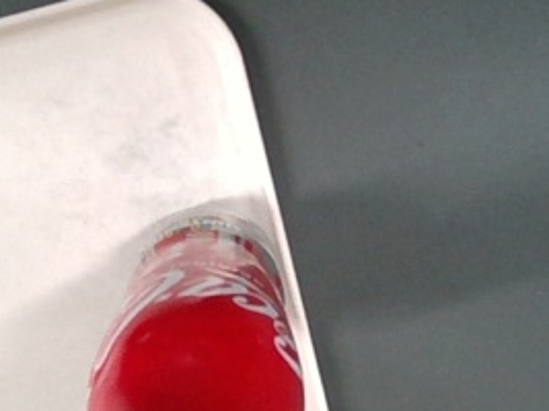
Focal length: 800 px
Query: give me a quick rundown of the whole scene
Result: A white tray with a rounded corner sits on a dark grey surface. A red item with white lettering is at the bottom of the view, by the tray's right edge. Soft shadows fall across the tray and the grey surface.
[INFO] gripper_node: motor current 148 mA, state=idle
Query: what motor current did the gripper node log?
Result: 148 mA
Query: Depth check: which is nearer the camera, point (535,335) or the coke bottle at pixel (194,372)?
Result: the coke bottle at pixel (194,372)
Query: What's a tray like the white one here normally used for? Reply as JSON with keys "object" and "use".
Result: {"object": "tray", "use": "holding or carrying items"}
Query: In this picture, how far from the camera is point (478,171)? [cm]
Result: 30.0 cm
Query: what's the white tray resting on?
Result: a dark grey surface
